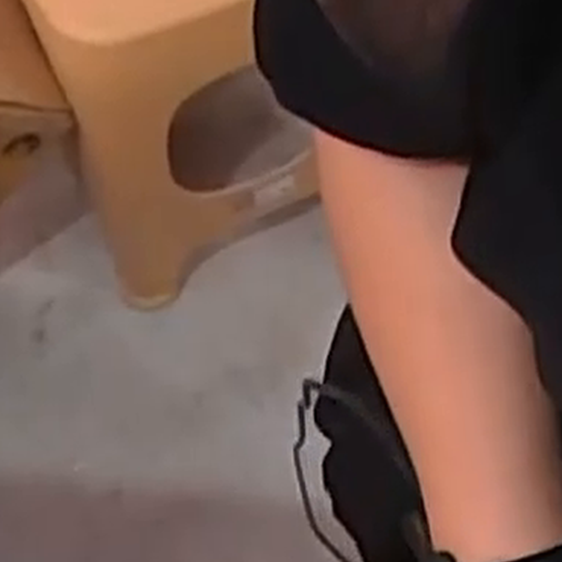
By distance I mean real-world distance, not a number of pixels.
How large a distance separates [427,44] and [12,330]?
1176mm

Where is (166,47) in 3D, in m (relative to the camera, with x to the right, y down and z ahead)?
(-0.097, -0.197, 1.051)

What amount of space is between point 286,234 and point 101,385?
0.27 meters

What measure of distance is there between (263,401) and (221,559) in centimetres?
18.8

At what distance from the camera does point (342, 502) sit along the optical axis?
0.92 metres

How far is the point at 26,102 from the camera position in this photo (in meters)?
1.08

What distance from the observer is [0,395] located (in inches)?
55.04

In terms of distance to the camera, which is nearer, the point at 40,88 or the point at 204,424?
the point at 40,88

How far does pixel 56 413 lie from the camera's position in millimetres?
1386

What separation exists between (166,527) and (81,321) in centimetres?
26.5

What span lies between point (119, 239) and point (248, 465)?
0.30 m

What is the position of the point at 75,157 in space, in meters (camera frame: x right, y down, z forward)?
(-0.214, -0.128, 1.279)

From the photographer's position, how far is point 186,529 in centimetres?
135.8

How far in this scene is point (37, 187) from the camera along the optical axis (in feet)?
4.85

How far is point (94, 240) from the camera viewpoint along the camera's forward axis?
1462 mm

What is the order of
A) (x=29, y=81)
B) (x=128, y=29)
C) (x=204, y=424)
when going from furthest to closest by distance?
(x=204, y=424) > (x=128, y=29) > (x=29, y=81)

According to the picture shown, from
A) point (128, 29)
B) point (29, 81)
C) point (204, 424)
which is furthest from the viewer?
point (204, 424)

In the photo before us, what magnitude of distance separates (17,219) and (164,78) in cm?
47.4

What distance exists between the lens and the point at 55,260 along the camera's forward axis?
1.48 meters

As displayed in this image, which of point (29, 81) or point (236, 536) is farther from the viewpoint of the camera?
point (236, 536)

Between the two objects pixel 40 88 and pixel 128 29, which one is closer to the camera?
pixel 40 88

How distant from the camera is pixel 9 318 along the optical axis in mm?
1442

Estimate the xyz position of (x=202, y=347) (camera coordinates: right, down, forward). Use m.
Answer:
(-0.089, 0.076, 1.381)
